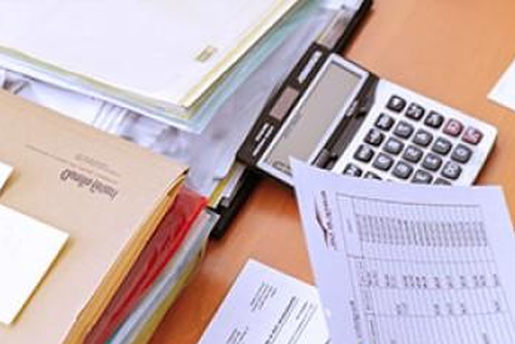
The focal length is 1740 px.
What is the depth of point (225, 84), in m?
1.20
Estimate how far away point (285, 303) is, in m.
1.18
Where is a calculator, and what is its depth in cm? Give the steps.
Position in the image: (363, 128)
Endpoints: (262, 113), (491, 146)
Size in the image = sqrt((491 - 262)^2 + (146 - 113)^2) = 231 px
Actual size: about 16.1 cm
Depth = focal length * actual size / size in the image = 1740 * 16.1 / 231 = 121.3 cm
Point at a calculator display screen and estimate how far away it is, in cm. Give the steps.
Position in the image: (314, 116)
Endpoints: (276, 167), (349, 69)
Size in the image = sqrt((349 - 276)^2 + (167 - 69)^2) = 122 px
Actual size: about 8.5 cm
Depth = focal length * actual size / size in the image = 1740 * 8.5 / 122 = 121.2 cm
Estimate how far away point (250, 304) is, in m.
1.17
